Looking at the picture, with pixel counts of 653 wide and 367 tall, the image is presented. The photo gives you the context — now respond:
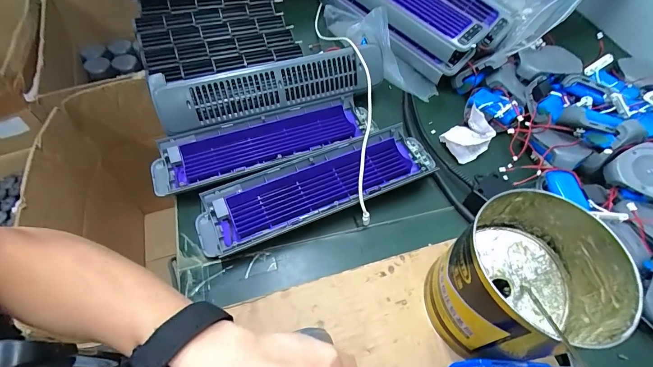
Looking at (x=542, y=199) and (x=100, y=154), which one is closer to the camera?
(x=542, y=199)

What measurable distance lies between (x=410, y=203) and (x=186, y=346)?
0.973ft

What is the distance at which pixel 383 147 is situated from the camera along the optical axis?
43.3cm

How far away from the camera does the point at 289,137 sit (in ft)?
1.460

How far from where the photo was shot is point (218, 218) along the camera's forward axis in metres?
0.382

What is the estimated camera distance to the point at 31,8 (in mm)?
966

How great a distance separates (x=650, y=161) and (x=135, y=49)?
1.191m

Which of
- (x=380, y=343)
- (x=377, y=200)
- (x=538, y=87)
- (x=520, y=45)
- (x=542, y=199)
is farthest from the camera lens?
(x=520, y=45)

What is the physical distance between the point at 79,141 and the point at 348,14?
2.258 ft

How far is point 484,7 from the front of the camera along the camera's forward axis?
52.6 cm

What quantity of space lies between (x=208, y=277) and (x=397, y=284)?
0.199 meters

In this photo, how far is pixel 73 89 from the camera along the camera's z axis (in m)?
0.701

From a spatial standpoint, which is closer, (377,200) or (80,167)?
(377,200)

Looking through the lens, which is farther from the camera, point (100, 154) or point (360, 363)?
point (100, 154)

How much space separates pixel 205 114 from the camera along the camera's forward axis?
426 mm

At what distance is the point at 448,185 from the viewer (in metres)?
0.440

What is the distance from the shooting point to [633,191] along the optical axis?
0.409m

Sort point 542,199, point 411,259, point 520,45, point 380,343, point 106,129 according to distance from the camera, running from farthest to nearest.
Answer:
point 106,129
point 520,45
point 411,259
point 380,343
point 542,199

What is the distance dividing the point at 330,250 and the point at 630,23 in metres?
0.669

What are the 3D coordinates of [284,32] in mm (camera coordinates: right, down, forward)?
(-66, -238, 536)

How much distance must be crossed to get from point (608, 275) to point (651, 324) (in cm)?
14.7

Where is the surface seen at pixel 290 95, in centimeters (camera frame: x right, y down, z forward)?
(-4.8, -11.6, 45.1)

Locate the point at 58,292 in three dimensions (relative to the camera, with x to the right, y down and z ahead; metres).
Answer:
(-0.184, 0.075, 0.234)
